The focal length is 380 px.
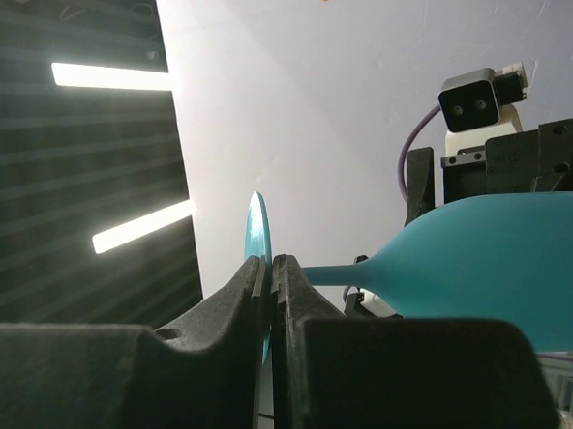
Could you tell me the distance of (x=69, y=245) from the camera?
200.5 centimetres

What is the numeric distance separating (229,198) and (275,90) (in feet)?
0.990

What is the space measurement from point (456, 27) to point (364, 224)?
16.84 inches

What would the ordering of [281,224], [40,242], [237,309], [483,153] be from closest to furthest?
[237,309] → [483,153] → [281,224] → [40,242]

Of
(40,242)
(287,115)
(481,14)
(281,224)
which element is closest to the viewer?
(481,14)

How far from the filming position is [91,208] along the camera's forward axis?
2102 mm

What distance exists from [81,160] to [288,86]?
1.600 metres

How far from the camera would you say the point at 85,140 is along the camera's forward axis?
2.024 m

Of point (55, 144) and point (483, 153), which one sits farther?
point (55, 144)

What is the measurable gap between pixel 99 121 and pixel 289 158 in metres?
1.625

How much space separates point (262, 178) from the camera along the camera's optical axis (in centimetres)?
94.2

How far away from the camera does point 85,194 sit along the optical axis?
2062mm

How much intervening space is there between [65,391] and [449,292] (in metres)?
0.160

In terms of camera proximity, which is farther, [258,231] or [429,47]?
[429,47]

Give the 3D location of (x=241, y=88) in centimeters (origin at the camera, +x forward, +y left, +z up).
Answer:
(89.4, 10.5, 29.5)

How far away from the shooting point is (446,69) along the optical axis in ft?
2.339

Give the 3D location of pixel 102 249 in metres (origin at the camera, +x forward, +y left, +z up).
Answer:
(1.999, 0.970, -0.186)

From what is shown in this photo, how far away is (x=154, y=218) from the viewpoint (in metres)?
2.332

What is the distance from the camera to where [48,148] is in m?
1.851

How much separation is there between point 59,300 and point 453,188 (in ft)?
7.168

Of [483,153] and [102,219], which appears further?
[102,219]

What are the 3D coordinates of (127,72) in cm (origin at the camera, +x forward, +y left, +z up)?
(191.2, 79.9, 71.2)

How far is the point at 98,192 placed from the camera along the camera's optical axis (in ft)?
6.990
